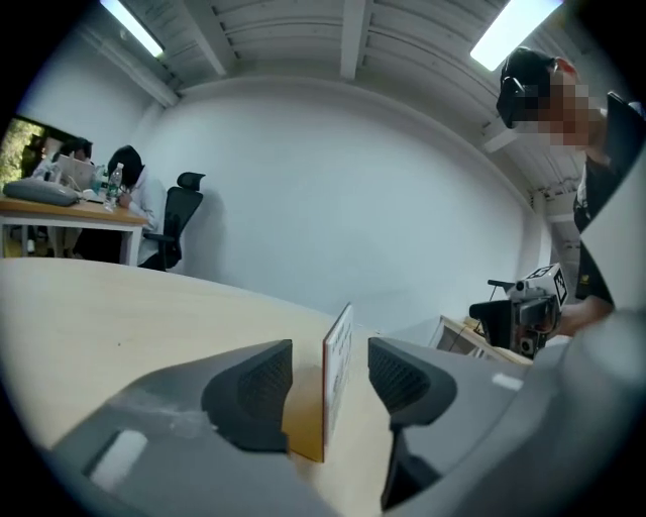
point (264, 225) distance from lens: 116.5 centimeters
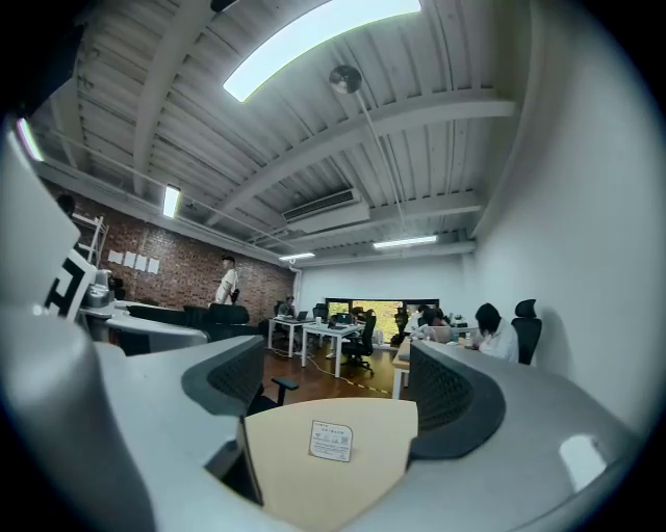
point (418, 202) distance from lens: 228.4 centimeters
